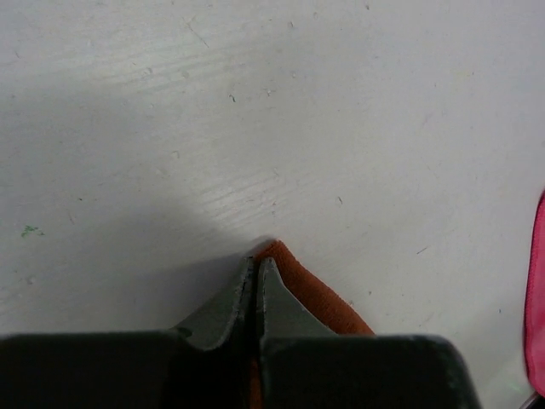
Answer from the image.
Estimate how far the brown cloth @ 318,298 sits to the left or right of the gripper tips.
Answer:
Right: 2.9 cm
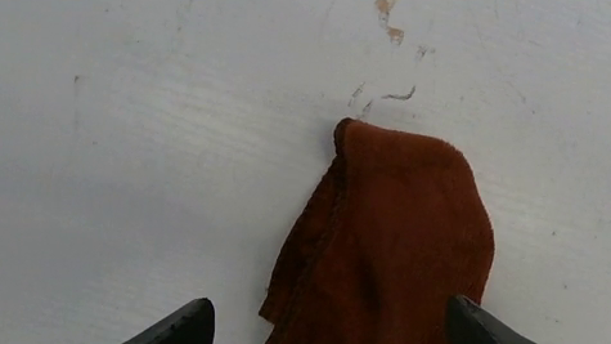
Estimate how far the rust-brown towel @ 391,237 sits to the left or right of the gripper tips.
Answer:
Right: 2.2 cm
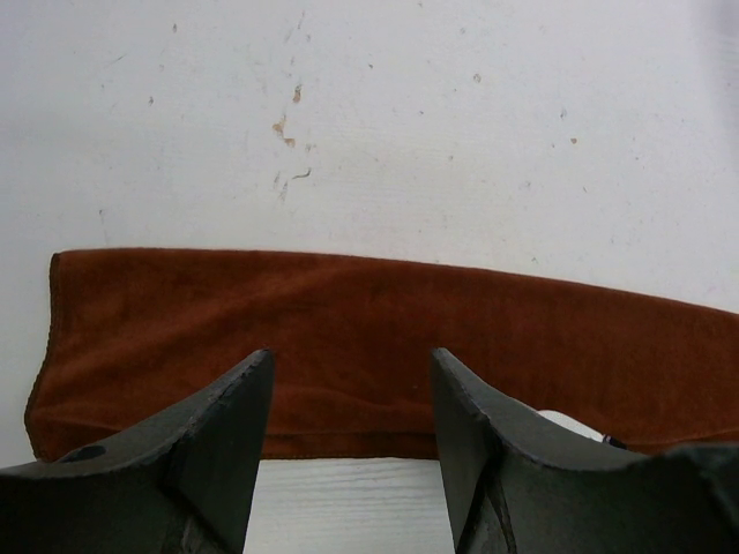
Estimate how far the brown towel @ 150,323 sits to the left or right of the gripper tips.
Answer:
Left: 14.3 cm
